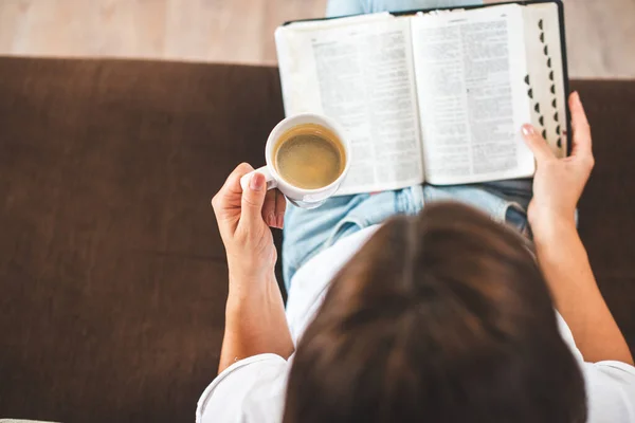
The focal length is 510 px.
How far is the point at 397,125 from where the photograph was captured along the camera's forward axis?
82cm

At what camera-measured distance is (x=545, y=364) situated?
376 mm

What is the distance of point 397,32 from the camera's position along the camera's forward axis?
2.63 feet

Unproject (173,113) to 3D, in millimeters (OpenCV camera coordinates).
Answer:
(-257, -174, 900)

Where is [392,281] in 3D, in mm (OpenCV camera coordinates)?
(55, 52, 373)

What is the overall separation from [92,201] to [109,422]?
361 mm

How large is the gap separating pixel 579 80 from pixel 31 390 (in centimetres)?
106

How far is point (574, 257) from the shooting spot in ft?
2.41

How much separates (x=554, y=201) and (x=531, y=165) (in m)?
0.08

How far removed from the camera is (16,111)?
89cm

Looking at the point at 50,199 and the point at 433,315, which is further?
the point at 50,199

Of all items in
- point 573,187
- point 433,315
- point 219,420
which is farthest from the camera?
point 573,187

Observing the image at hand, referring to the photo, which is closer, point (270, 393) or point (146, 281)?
point (270, 393)

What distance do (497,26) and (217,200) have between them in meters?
0.52

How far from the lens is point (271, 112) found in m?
0.91

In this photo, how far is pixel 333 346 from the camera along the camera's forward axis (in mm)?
369

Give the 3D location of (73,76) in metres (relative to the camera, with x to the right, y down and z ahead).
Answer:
(-0.44, -0.24, 0.91)

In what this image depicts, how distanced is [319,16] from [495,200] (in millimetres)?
747

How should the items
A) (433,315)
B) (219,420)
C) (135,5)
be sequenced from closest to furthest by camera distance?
1. (433,315)
2. (219,420)
3. (135,5)

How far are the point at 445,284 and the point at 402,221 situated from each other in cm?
7

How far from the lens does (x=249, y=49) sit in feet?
4.26

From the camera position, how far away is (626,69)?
49.9 inches

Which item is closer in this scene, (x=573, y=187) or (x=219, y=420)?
(x=219, y=420)
